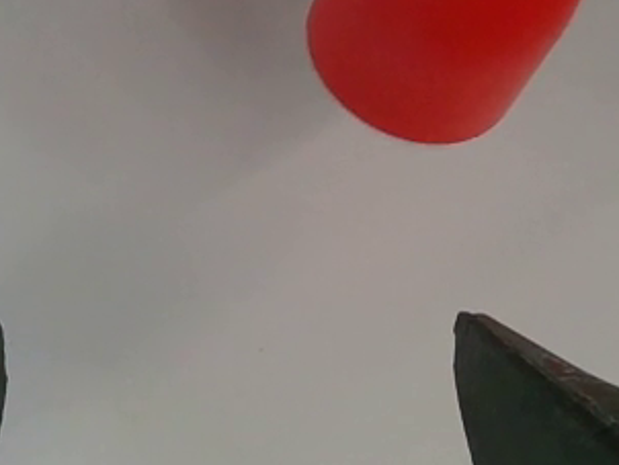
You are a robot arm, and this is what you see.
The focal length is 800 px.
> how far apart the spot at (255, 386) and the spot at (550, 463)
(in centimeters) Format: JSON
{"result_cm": 27.5}
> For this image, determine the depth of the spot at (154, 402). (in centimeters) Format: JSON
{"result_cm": 36.8}
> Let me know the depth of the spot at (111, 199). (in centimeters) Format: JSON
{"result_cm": 39.9}
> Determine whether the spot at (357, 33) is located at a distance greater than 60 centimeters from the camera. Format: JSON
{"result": false}
